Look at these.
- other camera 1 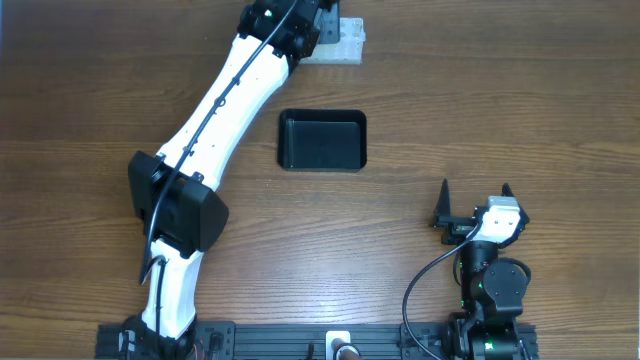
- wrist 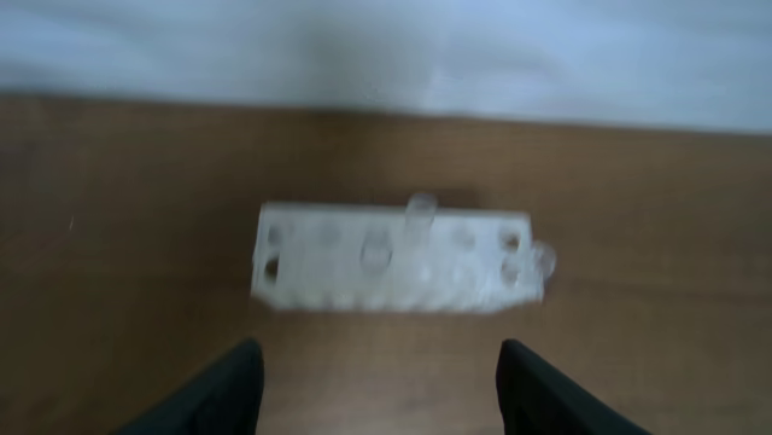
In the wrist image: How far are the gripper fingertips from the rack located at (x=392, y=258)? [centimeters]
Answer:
15.0 centimetres
